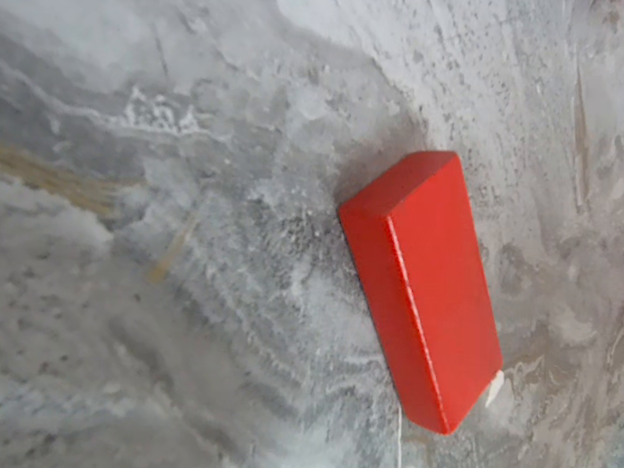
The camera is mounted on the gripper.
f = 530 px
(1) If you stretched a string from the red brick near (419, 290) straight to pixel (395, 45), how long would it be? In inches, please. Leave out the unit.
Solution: 2.1
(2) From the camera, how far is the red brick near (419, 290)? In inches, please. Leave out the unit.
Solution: 4.5
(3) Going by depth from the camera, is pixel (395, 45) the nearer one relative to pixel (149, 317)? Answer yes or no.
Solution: No.
